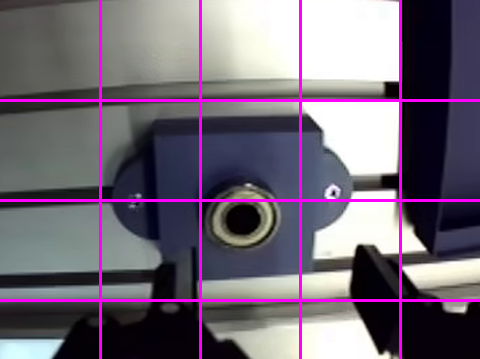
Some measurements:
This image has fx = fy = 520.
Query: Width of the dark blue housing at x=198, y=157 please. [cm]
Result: 7.7
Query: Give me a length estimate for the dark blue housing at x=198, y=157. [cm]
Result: 11.9
